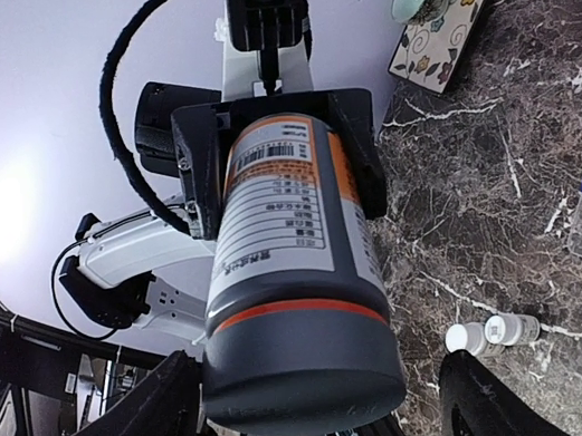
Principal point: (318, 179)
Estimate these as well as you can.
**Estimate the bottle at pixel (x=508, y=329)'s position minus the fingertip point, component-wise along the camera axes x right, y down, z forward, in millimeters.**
163, 76, 189

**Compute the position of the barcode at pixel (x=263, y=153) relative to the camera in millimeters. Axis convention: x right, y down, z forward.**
-19, -9, 129

